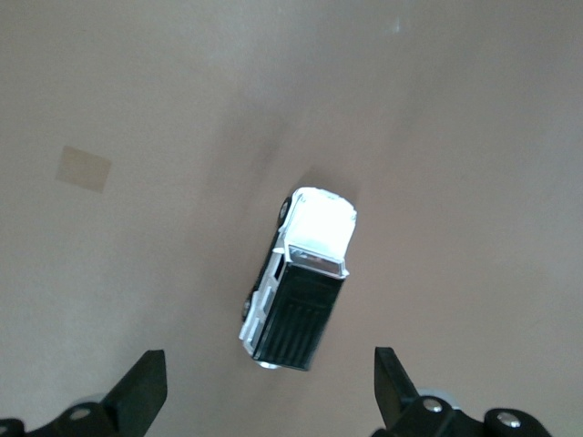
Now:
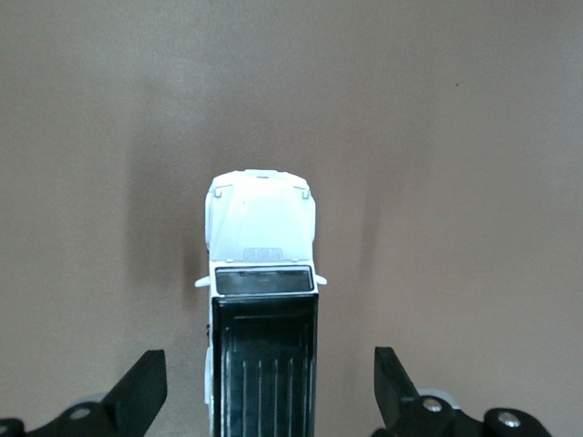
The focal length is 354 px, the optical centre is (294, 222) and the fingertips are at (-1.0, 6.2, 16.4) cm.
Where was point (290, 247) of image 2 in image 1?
[333, 246]
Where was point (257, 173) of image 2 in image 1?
[328, 194]
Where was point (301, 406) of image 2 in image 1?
[311, 340]
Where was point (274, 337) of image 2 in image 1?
[312, 295]
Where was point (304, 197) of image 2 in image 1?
[352, 218]
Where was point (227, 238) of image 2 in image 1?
[300, 229]
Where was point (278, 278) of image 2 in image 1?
[322, 262]
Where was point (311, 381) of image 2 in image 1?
[323, 329]
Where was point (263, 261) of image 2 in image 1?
[316, 250]
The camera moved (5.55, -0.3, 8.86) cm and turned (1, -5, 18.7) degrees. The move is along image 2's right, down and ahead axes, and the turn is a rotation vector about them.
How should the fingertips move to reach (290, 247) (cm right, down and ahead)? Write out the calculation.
Match in image 1: (333, 246)
Lens distortion: small
Corrected for the turn = (333, 246) rotated by (-1, 5, -18.7) degrees = (371, 233)
Shift in x = 371 - 290 = 81 px
Pixels from centre = 371 - 294 = 77 px
Depth = (focal length · move right - pixels from centre · move ahead) / shift = (354 · 5.55 - 77 · 8.86) / 81 = (1964.7 - 682.22) / 81 = 1282.48 / 81 = 15.8 cm
Right of the camera = (x - centre x) · depth / focal length = (290 - 294) · 15.8 / 354 = -0.2 cm
Down from the camera = (y - centre y) · depth / focal length = (247 - 222) · 15.8 / 354 = 1.1 cm
From the fingertips = (right, down, depth) - fingertips = (-0.2, 1.1, 15.8) - (-1.0, 6.2, 16.4) = (0.8, -5.1, -0.6) cm
Between the fingers? no
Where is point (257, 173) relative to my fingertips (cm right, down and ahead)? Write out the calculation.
Match in image 1: (328, 194)
Lens distortion: small
Corrected for the turn = (328, 194) rotated by (-1, 5, -18.7) degrees = (349, 185)
Shift in x = 349 - 257 = 92 px
Pixels from centre = 349 - 294 = 55 px
Depth = (focal length · move right - pixels from centre · move ahead) / shift = (354 · 5.55 - 55 · 8.86) / 92 = (1964.7 - 487.3) / 92 = 1477.4 / 92 = 16.1 cm
Right of the camera = (x - centre x) · depth / focal length = (257 - 294) · 16.1 / 354 = -1.7 cm
Down from the camera = (y - centre y) · depth / focal length = (173 - 222) · 16.1 / 354 = -2.2 cm
From the fingertips = (right, down, depth) - fingertips = (-1.7, -2.2, 16.1) - (-1.0, 6.2, 16.4) = (-0.7, -8.4, -0.3) cm
Between the fingers? no
